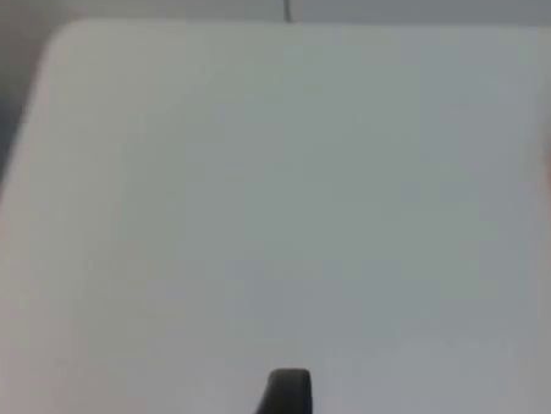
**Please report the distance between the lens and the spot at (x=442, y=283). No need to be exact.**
Looks like 51 cm.

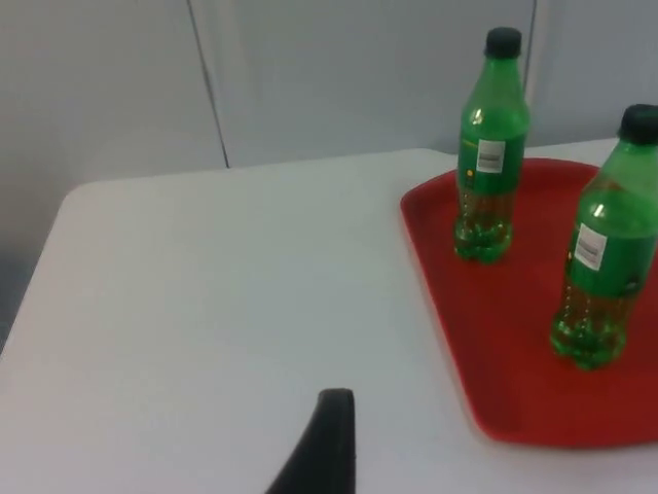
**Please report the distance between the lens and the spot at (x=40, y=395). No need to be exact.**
Looks like 58 cm.

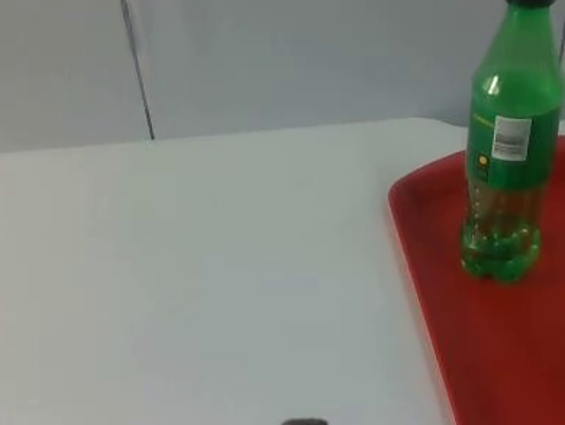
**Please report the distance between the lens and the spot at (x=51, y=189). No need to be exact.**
Looks like 82 cm.

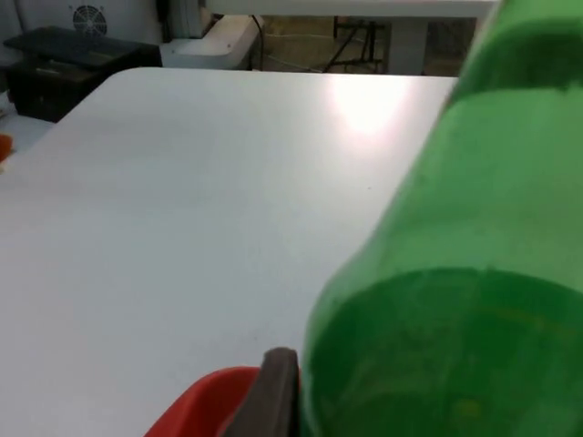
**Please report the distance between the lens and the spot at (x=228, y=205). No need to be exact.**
Looks like 40 cm.

